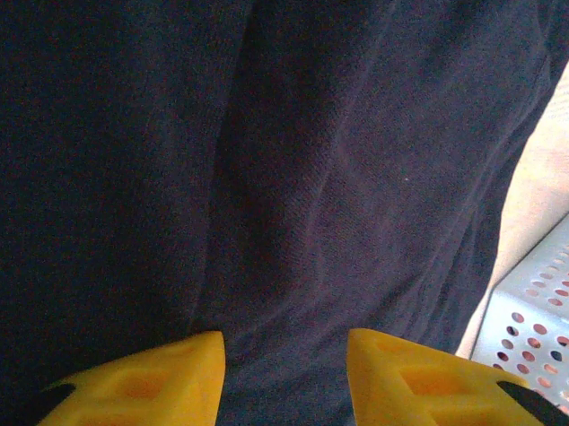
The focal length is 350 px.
Q1. What's the camera's distance to the spot at pixel (391, 303) in m? Roughly is fine.
A1. Around 0.15 metres.

Q2. how far is the spot at pixel (355, 155) from the basket at (537, 329) in real life
Measure in m. Roughly is fine. It may not be in the frame, in which case answer "NOT_FOUND".
A2. Around 0.26 metres.

Q3. Need depth of the spot at pixel (88, 389) from the camera. Measure in m. Roughly is fine.
A3. Around 0.06 metres.

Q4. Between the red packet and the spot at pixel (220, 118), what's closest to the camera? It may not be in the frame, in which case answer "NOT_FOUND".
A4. NOT_FOUND

